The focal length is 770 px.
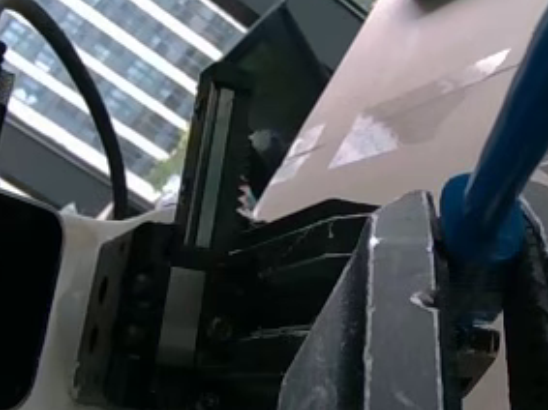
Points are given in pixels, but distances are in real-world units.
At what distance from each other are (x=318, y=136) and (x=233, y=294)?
51.2 cm

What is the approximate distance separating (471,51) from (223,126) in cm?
33.8

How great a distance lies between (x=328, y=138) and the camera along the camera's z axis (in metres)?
0.645

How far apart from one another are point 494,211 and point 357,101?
1.871 ft

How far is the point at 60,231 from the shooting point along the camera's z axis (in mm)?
173

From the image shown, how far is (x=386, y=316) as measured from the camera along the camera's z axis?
7.0 centimetres

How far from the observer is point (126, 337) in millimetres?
174

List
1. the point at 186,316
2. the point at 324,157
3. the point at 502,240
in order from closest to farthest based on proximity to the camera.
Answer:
1. the point at 502,240
2. the point at 186,316
3. the point at 324,157

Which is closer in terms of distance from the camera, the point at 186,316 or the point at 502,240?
the point at 502,240

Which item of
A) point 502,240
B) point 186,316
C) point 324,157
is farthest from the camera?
point 324,157

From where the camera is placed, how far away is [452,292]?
8.4 cm

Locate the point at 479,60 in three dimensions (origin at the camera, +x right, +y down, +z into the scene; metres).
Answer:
(0.127, -0.089, 0.459)

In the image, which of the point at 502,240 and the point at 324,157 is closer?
the point at 502,240

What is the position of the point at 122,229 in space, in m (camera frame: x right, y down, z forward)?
(-0.034, 0.005, 0.184)

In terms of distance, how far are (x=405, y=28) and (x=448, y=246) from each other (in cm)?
58.1

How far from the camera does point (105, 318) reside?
0.578 feet

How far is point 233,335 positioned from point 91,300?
0.032m

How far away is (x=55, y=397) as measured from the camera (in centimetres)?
17.3

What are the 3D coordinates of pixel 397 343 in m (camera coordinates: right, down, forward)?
(0.011, 0.012, 0.067)

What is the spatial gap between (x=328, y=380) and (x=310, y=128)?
653mm

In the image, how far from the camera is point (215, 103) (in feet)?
0.601

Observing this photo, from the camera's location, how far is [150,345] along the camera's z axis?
6.86 inches
